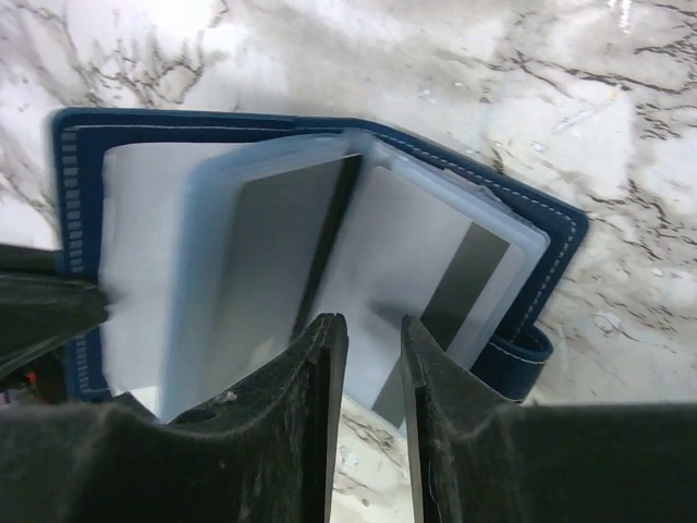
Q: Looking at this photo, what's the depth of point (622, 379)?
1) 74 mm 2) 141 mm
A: 2
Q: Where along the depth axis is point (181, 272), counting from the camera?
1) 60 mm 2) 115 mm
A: 2
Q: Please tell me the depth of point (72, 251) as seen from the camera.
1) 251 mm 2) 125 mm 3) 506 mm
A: 2
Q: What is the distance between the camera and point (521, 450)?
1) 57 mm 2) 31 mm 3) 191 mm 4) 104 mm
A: 2
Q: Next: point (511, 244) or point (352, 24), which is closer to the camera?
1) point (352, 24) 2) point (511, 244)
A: 2
